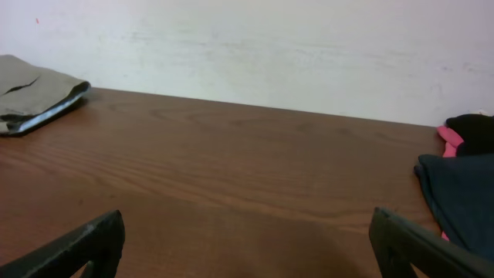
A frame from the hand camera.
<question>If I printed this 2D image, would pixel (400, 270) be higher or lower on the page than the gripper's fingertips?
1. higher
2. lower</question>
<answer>2.</answer>
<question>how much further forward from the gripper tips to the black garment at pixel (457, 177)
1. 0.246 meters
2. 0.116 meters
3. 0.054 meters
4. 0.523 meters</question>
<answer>1.</answer>
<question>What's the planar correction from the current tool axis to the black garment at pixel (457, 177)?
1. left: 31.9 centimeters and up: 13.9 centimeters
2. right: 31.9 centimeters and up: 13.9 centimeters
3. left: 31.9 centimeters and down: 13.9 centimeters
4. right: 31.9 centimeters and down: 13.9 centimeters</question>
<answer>4.</answer>
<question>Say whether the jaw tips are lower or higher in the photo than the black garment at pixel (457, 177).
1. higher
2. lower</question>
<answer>2.</answer>
